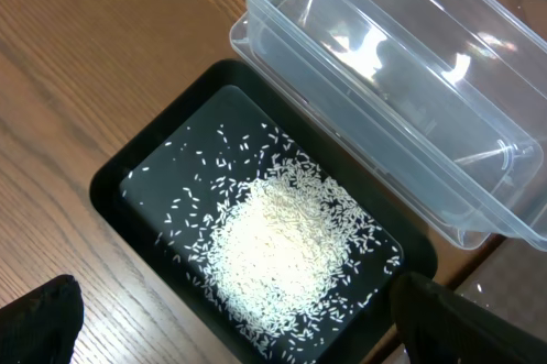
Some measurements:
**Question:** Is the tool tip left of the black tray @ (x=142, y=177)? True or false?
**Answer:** false

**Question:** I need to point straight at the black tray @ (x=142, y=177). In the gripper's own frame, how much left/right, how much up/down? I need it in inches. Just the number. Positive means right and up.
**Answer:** (-3.5, -3.4)

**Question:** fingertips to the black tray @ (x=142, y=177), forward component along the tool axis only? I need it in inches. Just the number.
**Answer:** 9.1

